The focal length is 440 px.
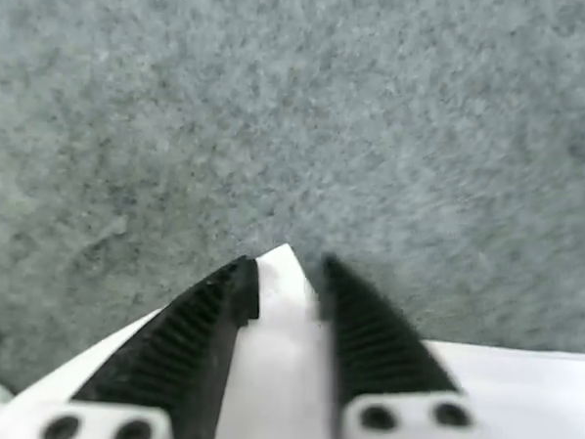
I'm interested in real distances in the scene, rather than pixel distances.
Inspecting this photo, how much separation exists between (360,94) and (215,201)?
0.160 ft

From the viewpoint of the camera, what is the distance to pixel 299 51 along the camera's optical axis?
11.5cm

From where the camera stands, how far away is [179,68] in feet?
0.37

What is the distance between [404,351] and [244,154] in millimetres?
63

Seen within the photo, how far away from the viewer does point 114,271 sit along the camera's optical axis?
4.82 inches

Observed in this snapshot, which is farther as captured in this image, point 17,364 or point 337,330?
point 17,364

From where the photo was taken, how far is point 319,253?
0.416ft

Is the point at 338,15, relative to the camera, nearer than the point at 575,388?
Yes

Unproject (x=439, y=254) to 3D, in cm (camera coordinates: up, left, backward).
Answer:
(-1.0, -4.2, -12.9)

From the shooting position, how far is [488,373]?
138 millimetres

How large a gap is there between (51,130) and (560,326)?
0.15 m

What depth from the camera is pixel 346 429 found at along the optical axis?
75 millimetres

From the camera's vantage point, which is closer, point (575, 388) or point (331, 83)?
point (331, 83)

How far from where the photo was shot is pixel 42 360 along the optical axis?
125 mm

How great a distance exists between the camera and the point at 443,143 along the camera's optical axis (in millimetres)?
123

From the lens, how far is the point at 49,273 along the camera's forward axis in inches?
4.75

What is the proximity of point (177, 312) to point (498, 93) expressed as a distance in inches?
4.00

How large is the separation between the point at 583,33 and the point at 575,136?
0.090 feet

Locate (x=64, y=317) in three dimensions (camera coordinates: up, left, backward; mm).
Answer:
(-27, 63, -123)

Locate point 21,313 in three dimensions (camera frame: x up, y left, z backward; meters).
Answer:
(-0.026, 0.075, -0.122)
